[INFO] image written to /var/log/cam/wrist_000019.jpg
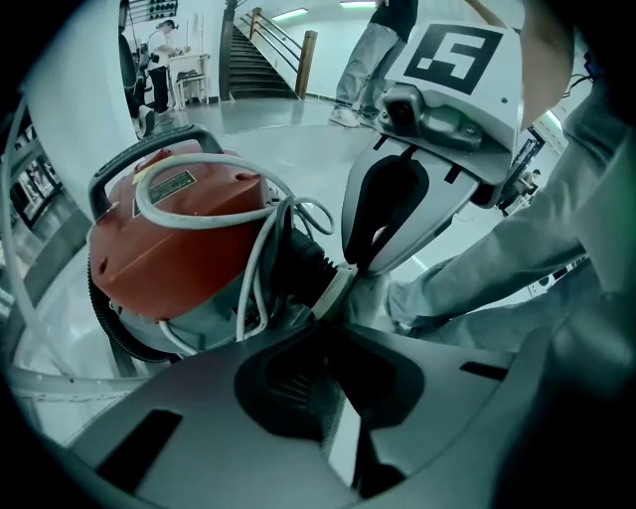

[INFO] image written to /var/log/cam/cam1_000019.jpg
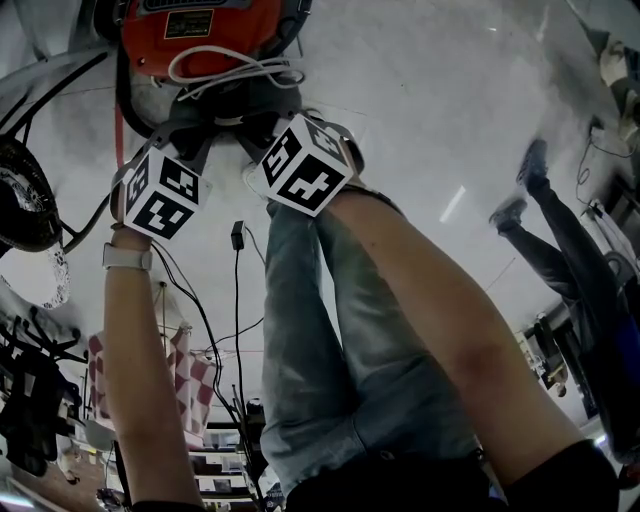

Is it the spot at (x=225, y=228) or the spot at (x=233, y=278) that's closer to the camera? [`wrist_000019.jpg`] spot at (x=225, y=228)
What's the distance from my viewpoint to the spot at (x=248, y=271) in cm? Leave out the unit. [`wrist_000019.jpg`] 10.8
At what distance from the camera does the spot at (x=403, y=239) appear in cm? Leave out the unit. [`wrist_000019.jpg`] 8.9
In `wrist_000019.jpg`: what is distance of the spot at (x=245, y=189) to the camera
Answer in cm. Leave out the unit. 9.5
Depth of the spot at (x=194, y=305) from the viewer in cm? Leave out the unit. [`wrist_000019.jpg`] 9.7
